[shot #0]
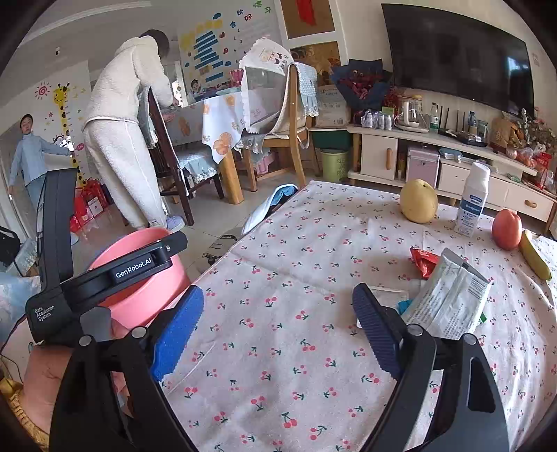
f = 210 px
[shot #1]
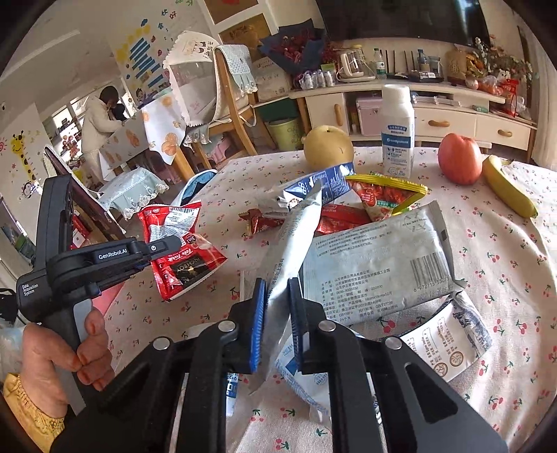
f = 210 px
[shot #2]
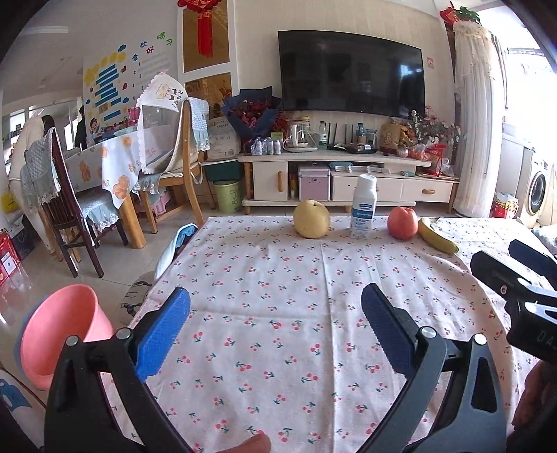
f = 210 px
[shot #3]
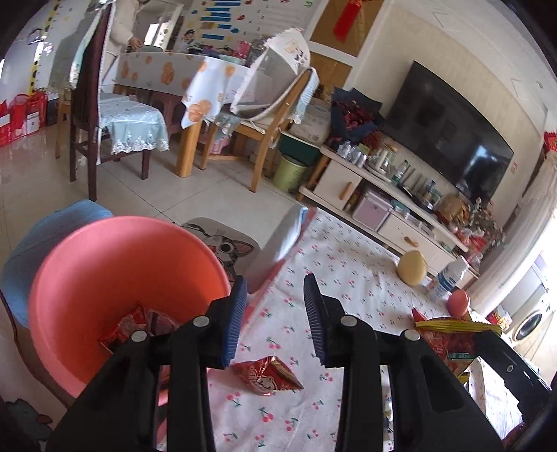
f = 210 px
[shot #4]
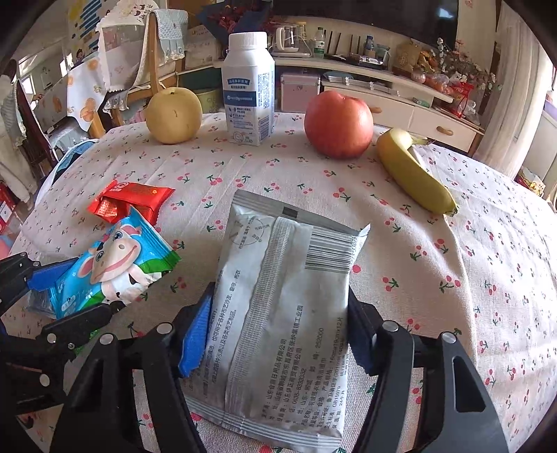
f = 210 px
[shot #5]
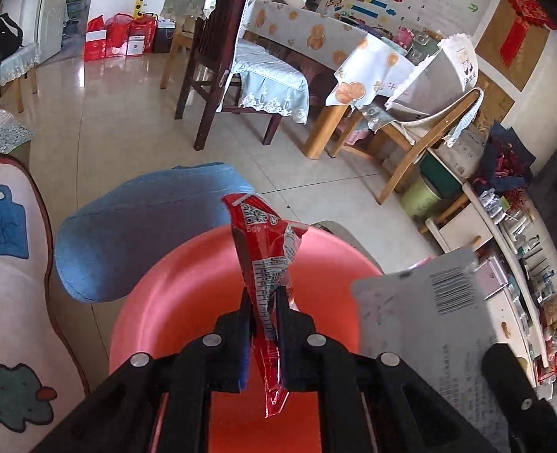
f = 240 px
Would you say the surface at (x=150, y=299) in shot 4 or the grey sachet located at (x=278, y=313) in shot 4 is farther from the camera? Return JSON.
{"estimate": "surface at (x=150, y=299) in shot 4"}
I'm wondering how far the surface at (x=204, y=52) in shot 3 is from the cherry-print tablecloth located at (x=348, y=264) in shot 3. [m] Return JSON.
{"estimate_m": 1.417}
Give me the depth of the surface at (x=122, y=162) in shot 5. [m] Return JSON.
{"estimate_m": 0.805}
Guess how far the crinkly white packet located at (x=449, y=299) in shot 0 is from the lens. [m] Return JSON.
{"estimate_m": 0.178}
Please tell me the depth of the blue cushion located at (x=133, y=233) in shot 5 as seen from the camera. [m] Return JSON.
{"estimate_m": 0.201}
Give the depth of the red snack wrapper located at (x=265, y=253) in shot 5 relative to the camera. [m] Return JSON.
{"estimate_m": 0.107}
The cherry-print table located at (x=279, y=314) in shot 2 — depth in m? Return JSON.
{"estimate_m": 0.289}
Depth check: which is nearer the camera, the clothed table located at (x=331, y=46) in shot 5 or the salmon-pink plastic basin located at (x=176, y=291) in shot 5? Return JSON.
{"estimate": "salmon-pink plastic basin"}
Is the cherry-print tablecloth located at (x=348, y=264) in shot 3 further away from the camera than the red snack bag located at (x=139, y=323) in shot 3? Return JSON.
{"estimate": true}
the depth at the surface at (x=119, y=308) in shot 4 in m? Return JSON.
{"estimate_m": 0.104}
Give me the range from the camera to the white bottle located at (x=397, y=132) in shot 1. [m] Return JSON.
{"estimate_m": 0.236}
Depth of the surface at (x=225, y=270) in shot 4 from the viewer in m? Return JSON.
{"estimate_m": 0.107}
